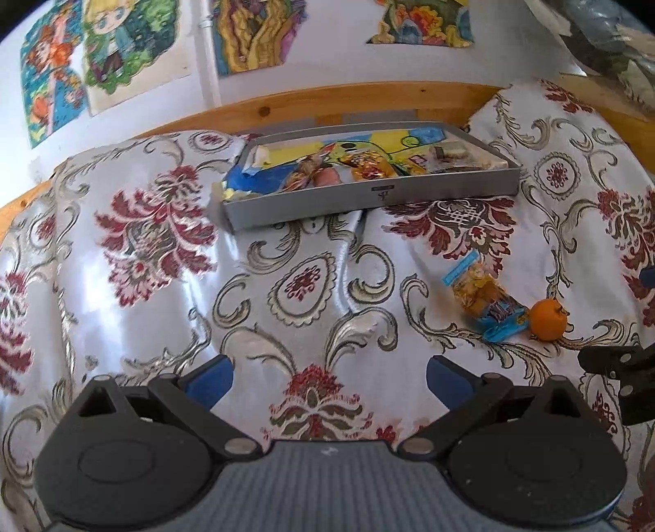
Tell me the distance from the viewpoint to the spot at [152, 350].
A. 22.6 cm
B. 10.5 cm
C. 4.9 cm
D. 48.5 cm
A.
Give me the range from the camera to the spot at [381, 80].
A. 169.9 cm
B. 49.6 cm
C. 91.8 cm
B.
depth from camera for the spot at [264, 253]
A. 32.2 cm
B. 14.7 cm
A.
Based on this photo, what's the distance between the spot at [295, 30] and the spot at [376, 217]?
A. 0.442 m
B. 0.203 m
A.
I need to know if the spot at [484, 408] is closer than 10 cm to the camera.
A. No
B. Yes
B.
